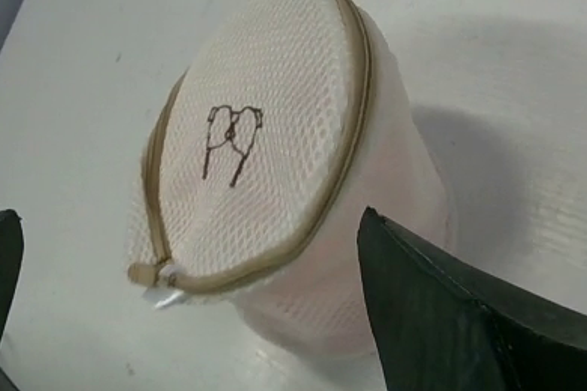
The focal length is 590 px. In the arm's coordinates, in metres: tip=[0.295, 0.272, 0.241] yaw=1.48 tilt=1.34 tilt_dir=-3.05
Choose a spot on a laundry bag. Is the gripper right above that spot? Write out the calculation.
Laundry bag: at (283, 134)
Spot straight below the gripper: (468, 317)
Error right in the image ~ -0.022 m
Error up in the image ~ 0.062 m
Image right, in the arm's axes = (cos(yaw), sin(yaw)) = (cos(1.48), sin(1.48)) = (0.091, 0.996)
Image up, in the arm's axes = (-sin(yaw), cos(yaw)) = (-0.996, 0.091)
Move = error right * image right + error up * image up = -0.022 * (0.091, 0.996) + 0.062 * (-0.996, 0.091) = (-0.064, -0.016) m
Target = tip + move = (0.295, 0.272) + (-0.064, -0.016) = (0.231, 0.256) m
Distance to move = sqrt((-0.064)**2 + (-0.016)**2) = 0.066 m
Lined up (within 0.02 m)? 0.066 >= 0.02, so no
